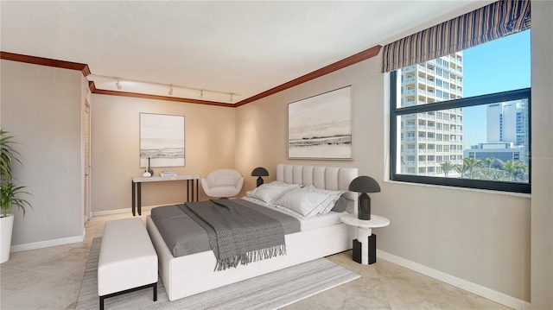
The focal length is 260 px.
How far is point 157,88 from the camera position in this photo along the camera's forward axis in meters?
5.05

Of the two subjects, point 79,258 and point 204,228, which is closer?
point 204,228

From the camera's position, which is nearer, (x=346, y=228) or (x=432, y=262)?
(x=432, y=262)

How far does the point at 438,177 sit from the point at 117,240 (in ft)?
10.9

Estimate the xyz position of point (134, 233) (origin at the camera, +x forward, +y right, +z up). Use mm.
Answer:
(2691, -1492, -825)

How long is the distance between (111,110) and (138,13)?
3.60 metres

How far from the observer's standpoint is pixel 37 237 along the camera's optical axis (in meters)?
3.46

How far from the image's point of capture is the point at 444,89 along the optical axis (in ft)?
8.77

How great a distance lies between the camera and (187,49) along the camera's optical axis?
10.4 ft

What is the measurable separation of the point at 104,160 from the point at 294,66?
4.23 meters

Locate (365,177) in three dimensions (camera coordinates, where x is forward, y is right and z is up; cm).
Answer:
(288, 99, -25)

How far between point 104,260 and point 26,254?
86.7 inches

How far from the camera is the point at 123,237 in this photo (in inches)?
101

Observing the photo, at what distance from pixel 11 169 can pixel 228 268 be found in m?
3.23

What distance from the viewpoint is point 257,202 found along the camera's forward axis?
3803 millimetres

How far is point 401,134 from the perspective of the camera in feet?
10.0

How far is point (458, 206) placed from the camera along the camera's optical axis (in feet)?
8.05

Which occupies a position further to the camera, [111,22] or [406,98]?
[406,98]

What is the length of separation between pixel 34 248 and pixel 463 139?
5.35 meters

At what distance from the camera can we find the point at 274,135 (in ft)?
16.7

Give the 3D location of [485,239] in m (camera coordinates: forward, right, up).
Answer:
(2.27, 1.85, -0.75)
